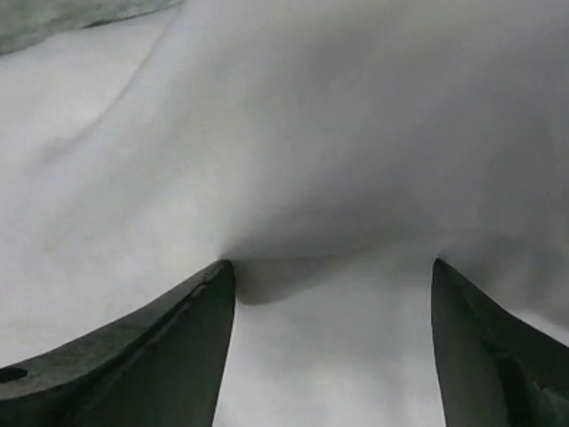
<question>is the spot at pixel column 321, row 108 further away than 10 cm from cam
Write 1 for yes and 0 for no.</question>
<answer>1</answer>
